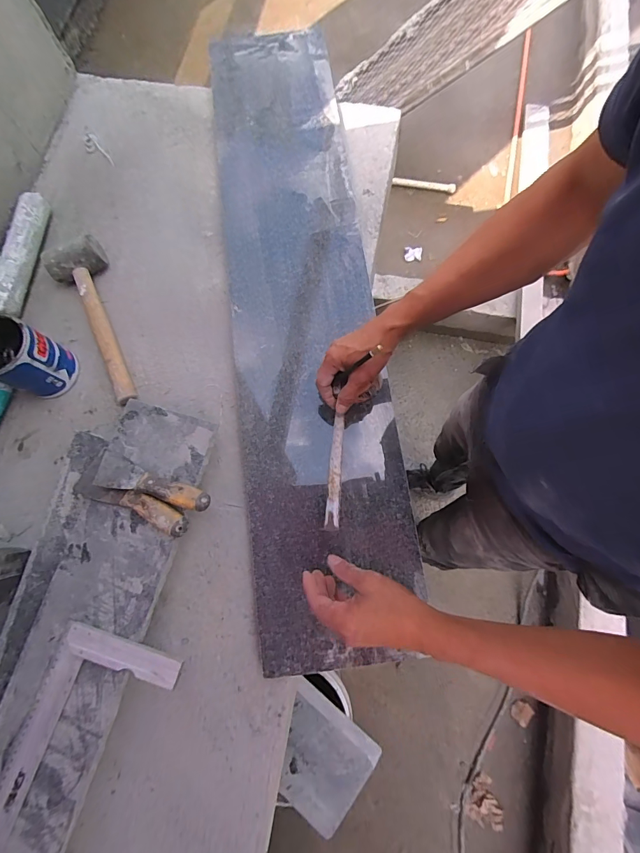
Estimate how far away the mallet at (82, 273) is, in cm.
66.7
